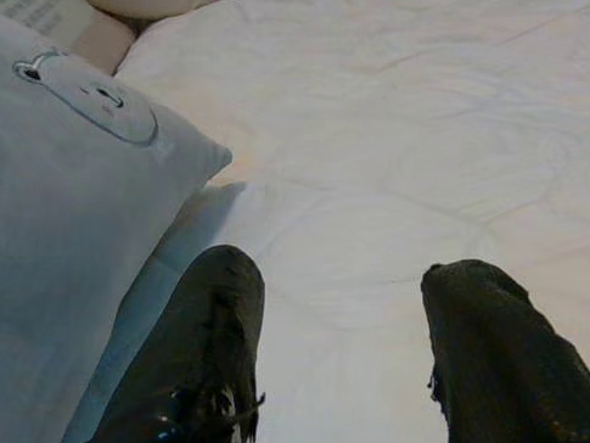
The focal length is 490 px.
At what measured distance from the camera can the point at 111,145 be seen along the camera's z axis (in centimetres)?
28.3

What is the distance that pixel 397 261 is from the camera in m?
0.289

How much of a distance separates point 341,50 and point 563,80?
27.1 centimetres

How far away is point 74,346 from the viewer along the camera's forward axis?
0.243 m

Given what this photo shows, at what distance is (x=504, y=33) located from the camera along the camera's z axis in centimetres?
48.8

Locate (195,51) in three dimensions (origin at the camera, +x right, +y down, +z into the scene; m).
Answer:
(-0.155, -0.262, 0.777)

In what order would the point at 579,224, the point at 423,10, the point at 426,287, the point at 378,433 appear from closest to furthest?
1. the point at 426,287
2. the point at 378,433
3. the point at 579,224
4. the point at 423,10

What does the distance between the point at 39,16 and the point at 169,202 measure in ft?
1.898

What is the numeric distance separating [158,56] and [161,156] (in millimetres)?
557

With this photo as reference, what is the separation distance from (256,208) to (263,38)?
1.390 feet

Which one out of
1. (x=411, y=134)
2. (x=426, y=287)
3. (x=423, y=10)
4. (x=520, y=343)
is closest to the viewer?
(x=520, y=343)

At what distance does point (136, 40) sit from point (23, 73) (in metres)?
0.784

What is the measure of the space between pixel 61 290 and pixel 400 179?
230mm

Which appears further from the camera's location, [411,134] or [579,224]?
[411,134]

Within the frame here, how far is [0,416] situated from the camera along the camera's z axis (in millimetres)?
201

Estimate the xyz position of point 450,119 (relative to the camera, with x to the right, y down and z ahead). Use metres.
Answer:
(0.125, -0.081, 0.396)

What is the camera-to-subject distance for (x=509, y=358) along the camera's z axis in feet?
0.214

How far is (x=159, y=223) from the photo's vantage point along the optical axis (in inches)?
12.84

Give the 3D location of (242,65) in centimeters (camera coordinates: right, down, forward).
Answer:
(-6.9, -20.5, 65.9)

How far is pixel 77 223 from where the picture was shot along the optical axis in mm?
244

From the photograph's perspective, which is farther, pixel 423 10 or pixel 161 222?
pixel 423 10

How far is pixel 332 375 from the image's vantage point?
234 mm

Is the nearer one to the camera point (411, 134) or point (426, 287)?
point (426, 287)
